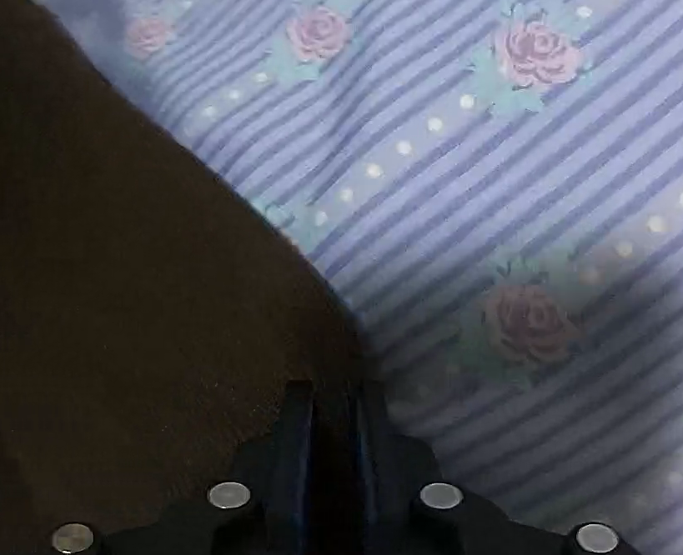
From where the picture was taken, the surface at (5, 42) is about 17.1 cm away.
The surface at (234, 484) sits 8.0 cm from the camera.
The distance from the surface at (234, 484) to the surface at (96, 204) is 10.0 cm.
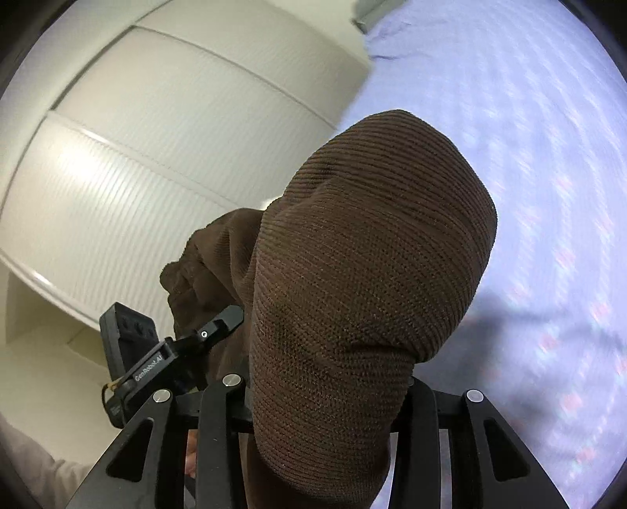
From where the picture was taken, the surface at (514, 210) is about 20.6 cm away.
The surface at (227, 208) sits 124.5 cm from the camera.
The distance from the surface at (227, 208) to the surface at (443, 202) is 134.0 cm.
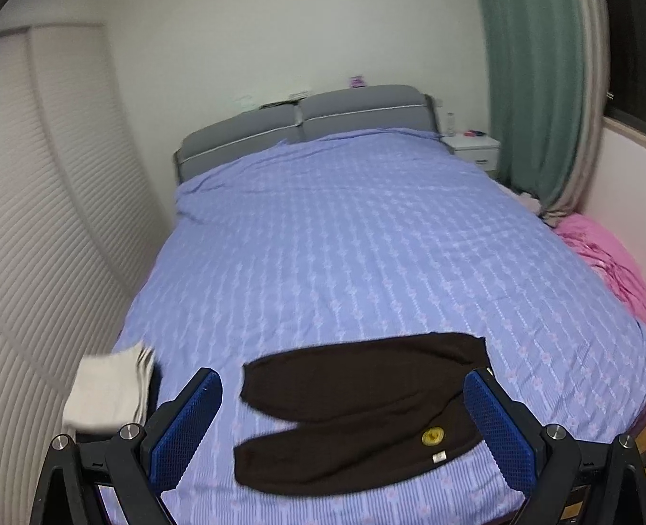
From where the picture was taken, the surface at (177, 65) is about 168.4 cm away.
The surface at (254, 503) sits 40.9 cm from the camera.
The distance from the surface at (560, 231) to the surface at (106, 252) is 283.0 cm.
